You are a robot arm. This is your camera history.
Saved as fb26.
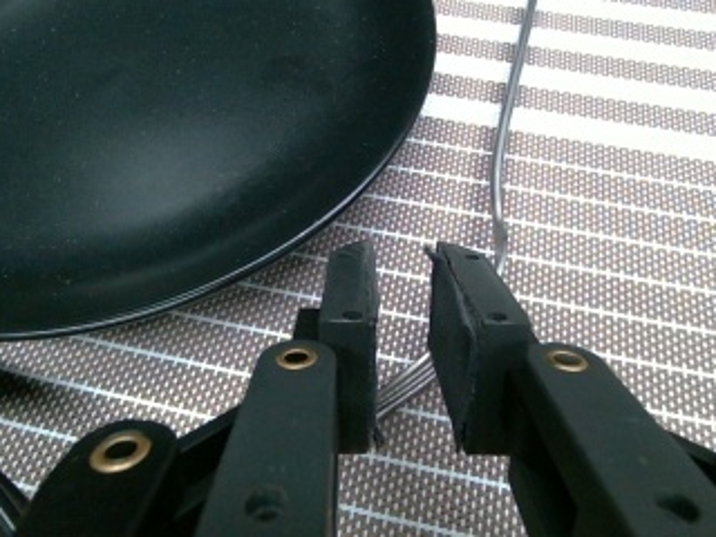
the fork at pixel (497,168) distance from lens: 15.7 cm.
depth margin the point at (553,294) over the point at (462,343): 5.7 cm.
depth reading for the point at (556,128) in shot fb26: 16.7 cm.
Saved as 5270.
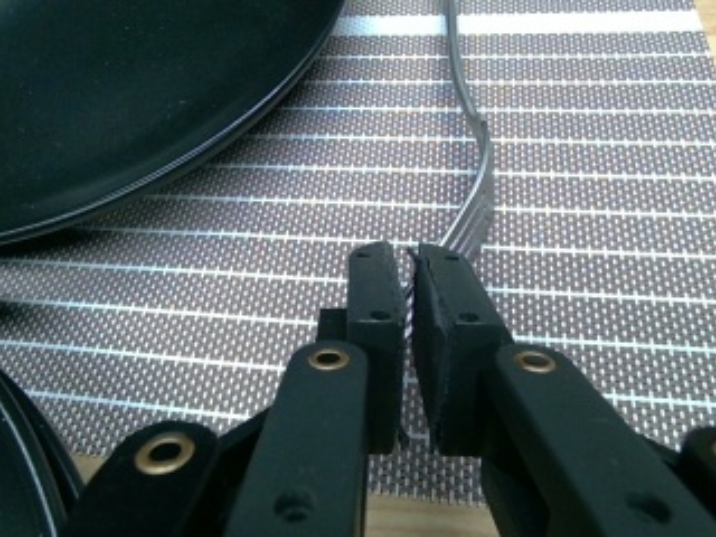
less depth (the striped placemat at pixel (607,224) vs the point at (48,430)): The point at (48,430).
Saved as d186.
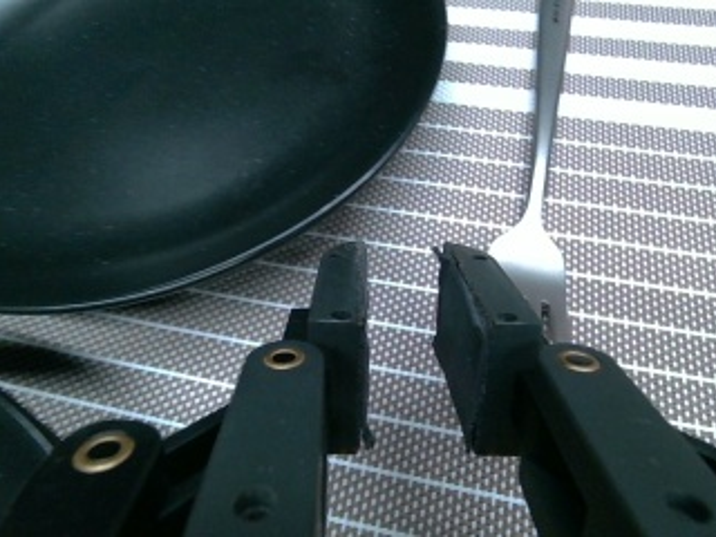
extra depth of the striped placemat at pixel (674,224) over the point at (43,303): 2.9 cm.
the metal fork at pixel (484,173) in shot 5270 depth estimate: 14.1 cm.
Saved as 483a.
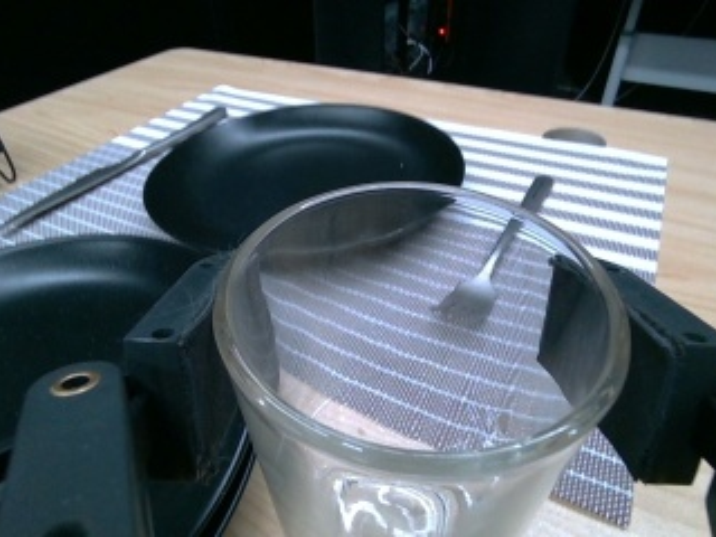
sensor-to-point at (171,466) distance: 7.5 cm.
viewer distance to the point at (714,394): 6.9 cm.
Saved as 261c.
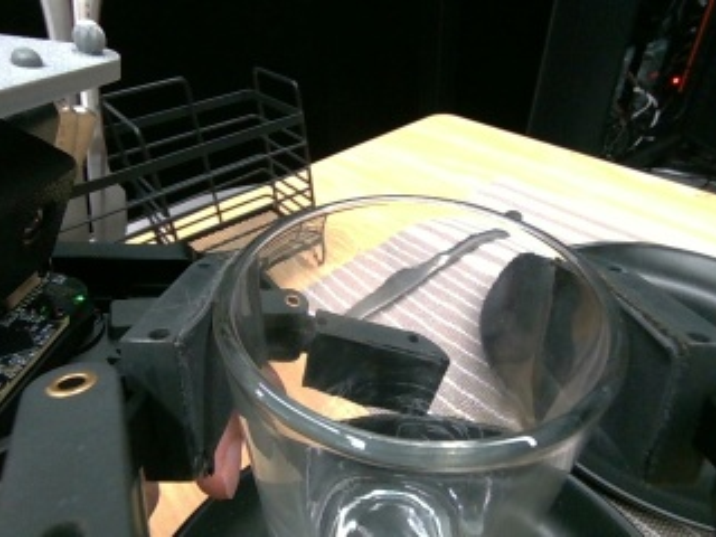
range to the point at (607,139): 151.7 cm.
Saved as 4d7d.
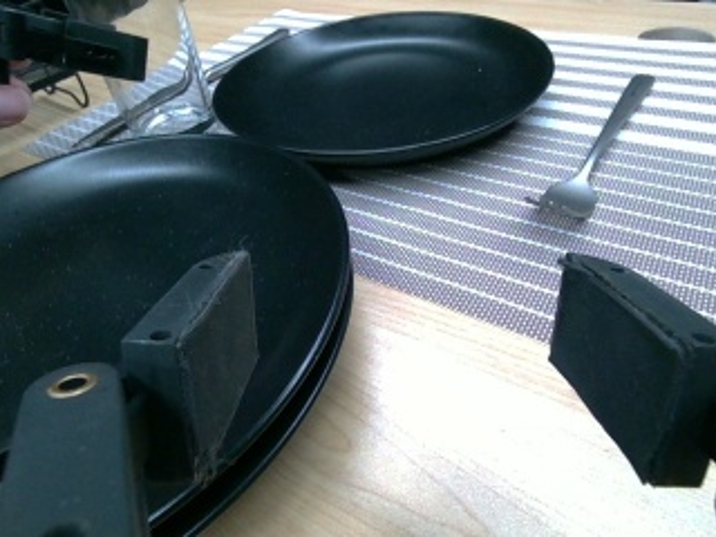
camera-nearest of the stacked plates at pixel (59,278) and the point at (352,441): The point at (352,441).
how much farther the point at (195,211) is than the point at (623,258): 3.1 cm.
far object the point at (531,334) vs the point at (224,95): The point at (224,95).
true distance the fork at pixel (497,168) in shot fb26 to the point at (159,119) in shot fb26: 11.2 cm.
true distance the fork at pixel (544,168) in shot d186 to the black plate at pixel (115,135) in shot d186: 14.5 cm.
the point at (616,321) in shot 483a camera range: 7.3 cm.
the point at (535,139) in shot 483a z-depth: 40.0 cm.
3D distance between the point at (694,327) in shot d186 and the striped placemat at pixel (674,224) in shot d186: 3.4 cm.
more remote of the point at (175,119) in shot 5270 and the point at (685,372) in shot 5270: The point at (175,119) in shot 5270.
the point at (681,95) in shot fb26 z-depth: 17.4 cm.
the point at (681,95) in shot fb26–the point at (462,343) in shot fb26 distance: 15.6 cm.
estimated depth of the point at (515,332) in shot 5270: 11.9 cm.
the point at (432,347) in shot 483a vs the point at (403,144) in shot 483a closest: The point at (432,347) in shot 483a.
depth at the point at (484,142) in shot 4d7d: 27.9 cm.
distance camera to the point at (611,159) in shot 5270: 14.0 cm.
